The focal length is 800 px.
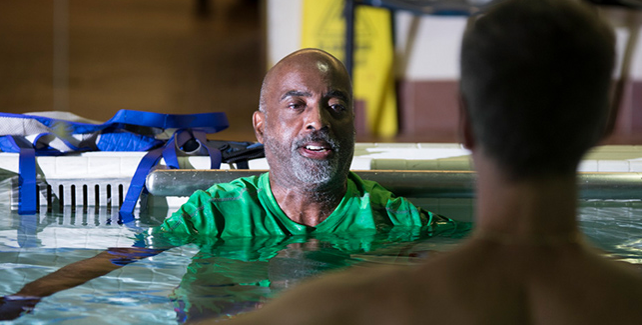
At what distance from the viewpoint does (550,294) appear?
68cm

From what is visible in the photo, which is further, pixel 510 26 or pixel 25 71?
pixel 25 71

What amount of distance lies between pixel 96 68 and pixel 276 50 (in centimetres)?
397

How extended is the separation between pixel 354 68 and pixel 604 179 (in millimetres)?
2863

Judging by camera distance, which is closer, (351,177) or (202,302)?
(202,302)

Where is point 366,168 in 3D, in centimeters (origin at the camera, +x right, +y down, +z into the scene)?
(18, 2, 316)

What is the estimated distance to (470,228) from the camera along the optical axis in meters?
2.61

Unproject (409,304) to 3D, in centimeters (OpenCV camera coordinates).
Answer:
(8, 12, 69)

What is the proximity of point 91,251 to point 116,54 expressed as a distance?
7937mm

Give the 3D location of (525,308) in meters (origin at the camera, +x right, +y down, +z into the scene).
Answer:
(0.18, 0.13, 0.68)

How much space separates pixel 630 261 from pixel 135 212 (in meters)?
1.69

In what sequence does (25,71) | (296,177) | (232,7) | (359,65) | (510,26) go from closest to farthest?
(510,26), (296,177), (359,65), (25,71), (232,7)

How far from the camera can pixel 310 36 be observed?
544 cm

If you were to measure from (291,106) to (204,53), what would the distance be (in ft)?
26.1

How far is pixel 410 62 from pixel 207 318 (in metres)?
4.26

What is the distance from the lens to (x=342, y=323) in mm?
691

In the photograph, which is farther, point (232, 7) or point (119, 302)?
point (232, 7)

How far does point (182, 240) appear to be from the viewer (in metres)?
2.36

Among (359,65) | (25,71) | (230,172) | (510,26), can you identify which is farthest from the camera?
(25,71)

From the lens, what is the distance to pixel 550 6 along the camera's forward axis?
707mm

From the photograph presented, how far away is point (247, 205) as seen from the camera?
7.78 feet

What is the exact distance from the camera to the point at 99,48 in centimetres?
1014

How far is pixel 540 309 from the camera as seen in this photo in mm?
677
